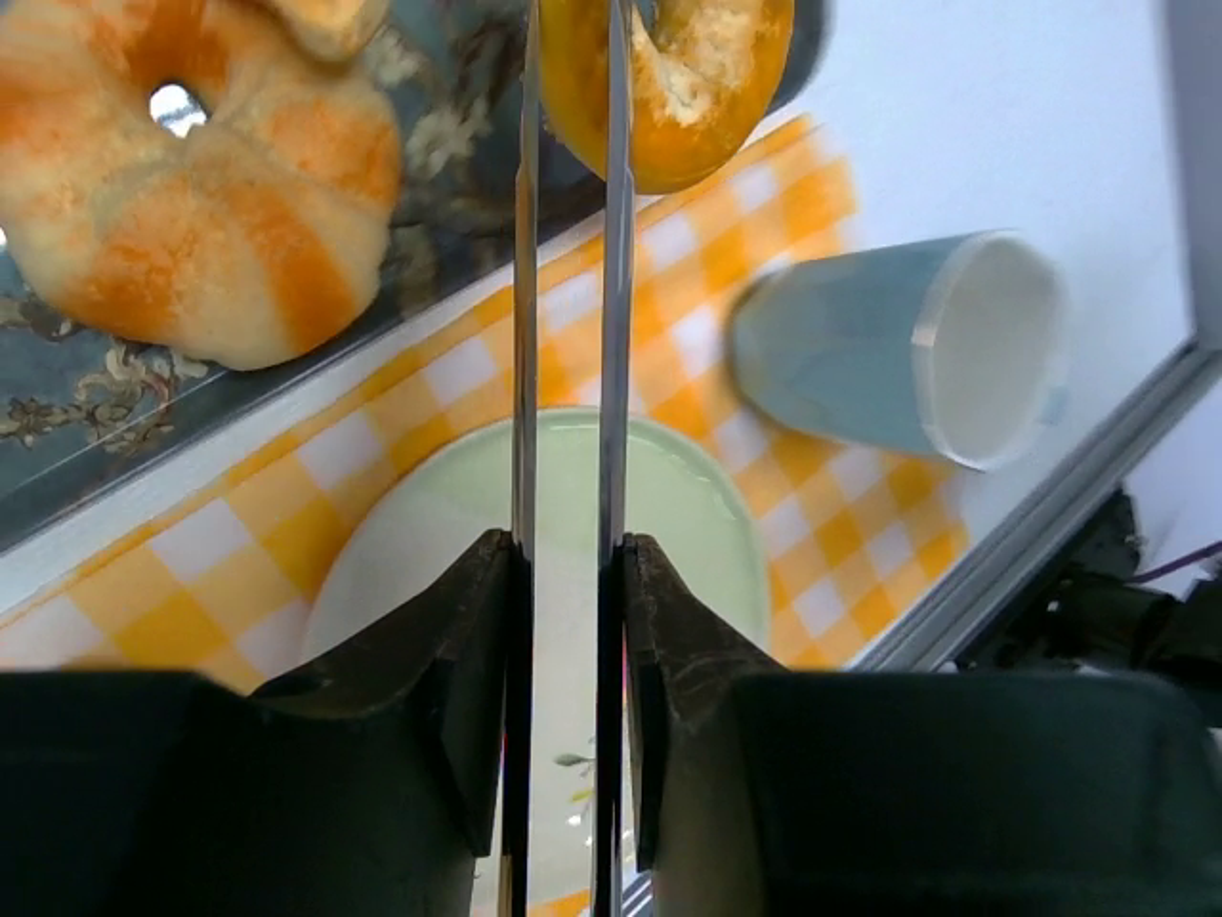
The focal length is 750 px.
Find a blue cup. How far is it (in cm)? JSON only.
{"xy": [923, 348], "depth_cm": 24.1}
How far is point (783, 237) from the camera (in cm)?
33.4
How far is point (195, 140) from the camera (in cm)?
19.1
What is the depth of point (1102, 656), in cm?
47.4
